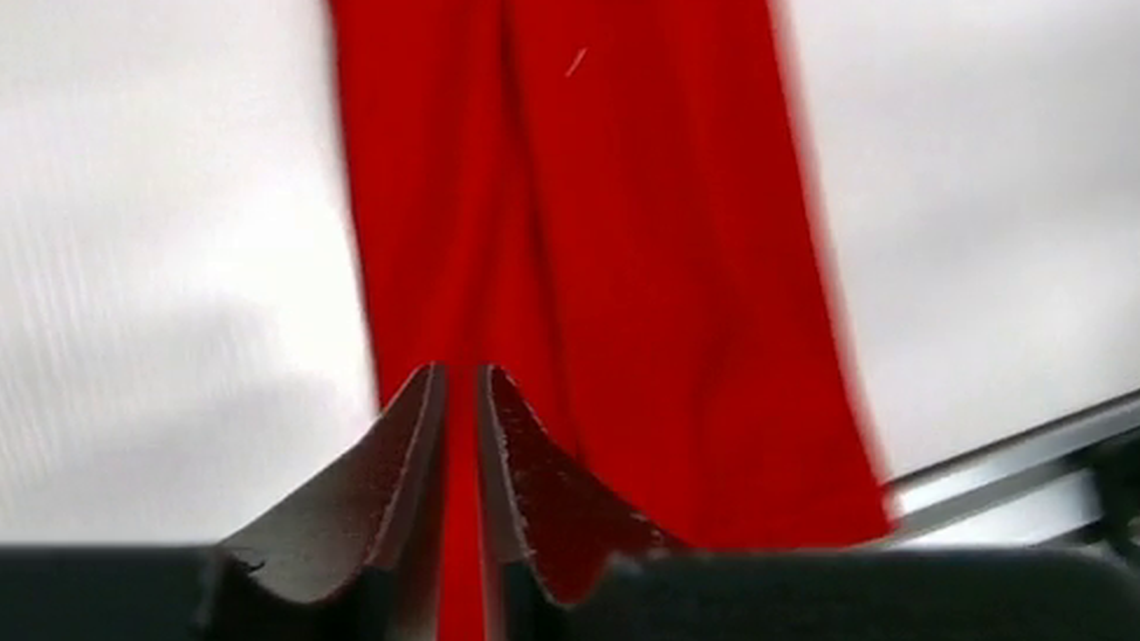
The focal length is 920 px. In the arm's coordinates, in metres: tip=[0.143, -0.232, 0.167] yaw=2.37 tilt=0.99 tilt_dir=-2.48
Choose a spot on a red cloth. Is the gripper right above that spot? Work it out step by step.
Red cloth: at (574, 178)
Going straight down, the gripper lands at: (366, 373)
Gap right in the image ≈ 0.072 m
Gap up in the image ≈ 0.068 m
Image right, in the arm's axes = (cos(yaw), sin(yaw)) = (cos(2.37), sin(2.37)) = (-0.717, 0.697)
Image up, in the arm's axes = (-sin(yaw), cos(yaw)) = (-0.697, -0.717)
Move = gap right * image right + gap up * image up = 0.072 * (-0.717, 0.697) + 0.068 * (-0.697, -0.717) = (-0.099, 0.001) m
New position = tip + move = (0.143, -0.232) + (-0.099, 0.001) = (0.044, -0.231) m
Distance to move = sqrt((-0.099)^2 + 0.001^2) = 0.099 m
Lined up (within 0.02 m)? 0.099 >= 0.02, so no
